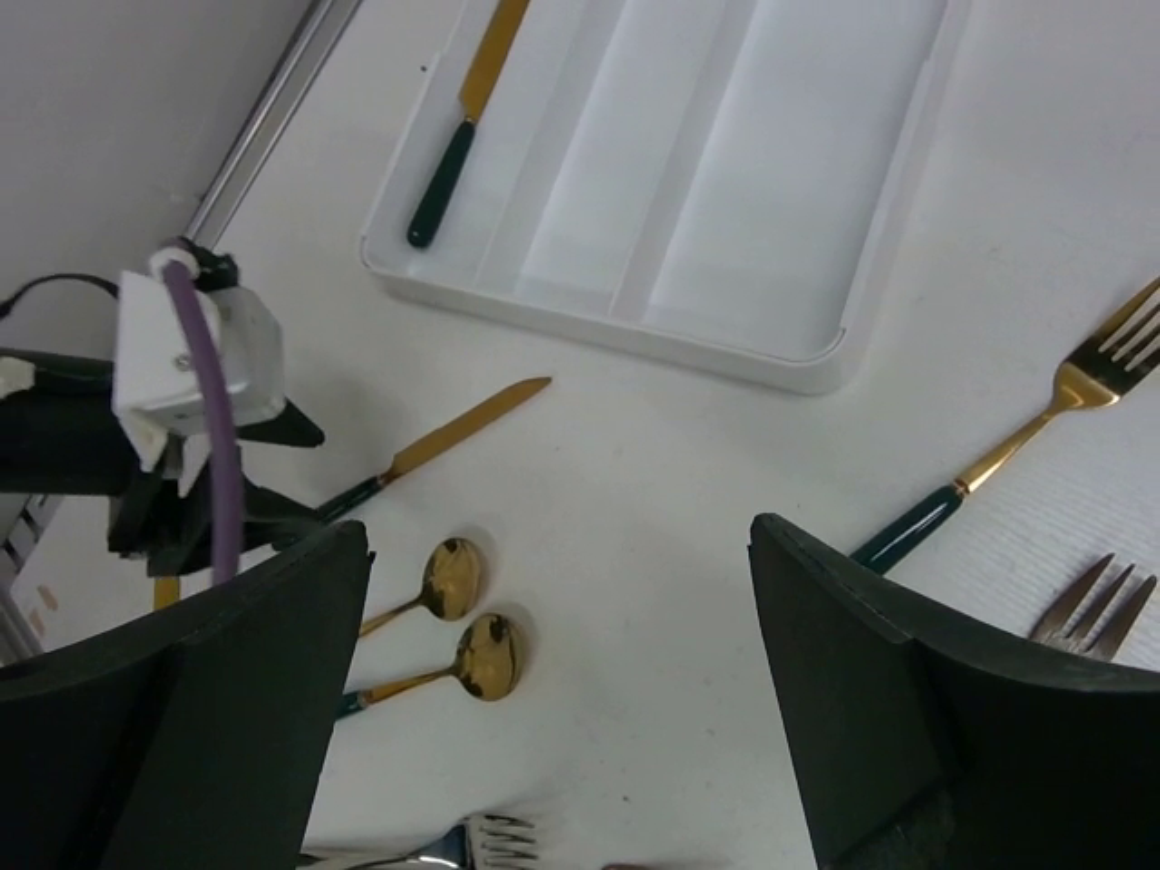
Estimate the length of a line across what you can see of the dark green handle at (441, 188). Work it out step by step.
True size ≈ 8.2 cm
Edges: (413, 246), (474, 124)
Size in pixels = √((474 − 413)² + (246 − 124)²) = 136 px
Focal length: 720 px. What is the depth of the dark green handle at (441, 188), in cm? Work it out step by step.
Distance from the camera = focal length × true size ÷ size in pixels = 720 × 8.2 ÷ 136 = 43.4 cm
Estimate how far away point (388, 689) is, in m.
0.366
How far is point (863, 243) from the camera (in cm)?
31.6
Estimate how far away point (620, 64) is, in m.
0.395
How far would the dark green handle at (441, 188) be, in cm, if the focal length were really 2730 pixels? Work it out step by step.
Distance from the camera = focal length × true size ÷ size in pixels = 2730 × 8.2 ÷ 136 = 164.6 cm
